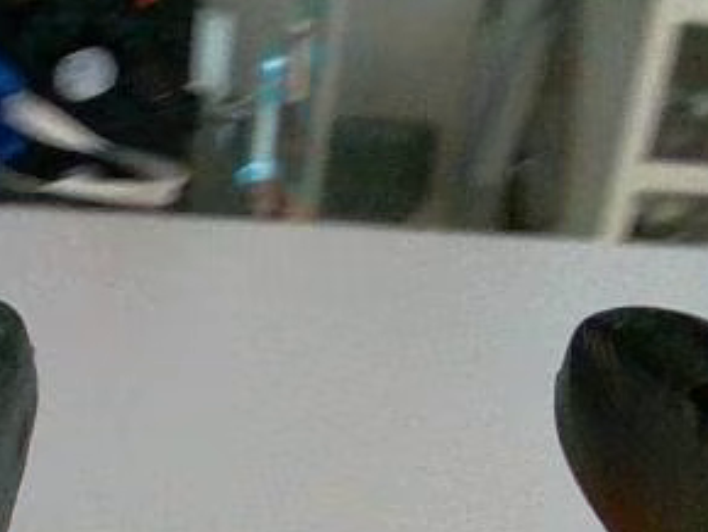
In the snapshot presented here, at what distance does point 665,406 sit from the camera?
3.43 inches

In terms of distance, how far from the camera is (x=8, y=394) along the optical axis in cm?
9.1

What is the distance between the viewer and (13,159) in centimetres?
85.0

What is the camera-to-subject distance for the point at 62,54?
0.96m

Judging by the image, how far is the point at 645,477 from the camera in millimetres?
91

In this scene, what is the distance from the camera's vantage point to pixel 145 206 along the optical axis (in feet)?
2.70
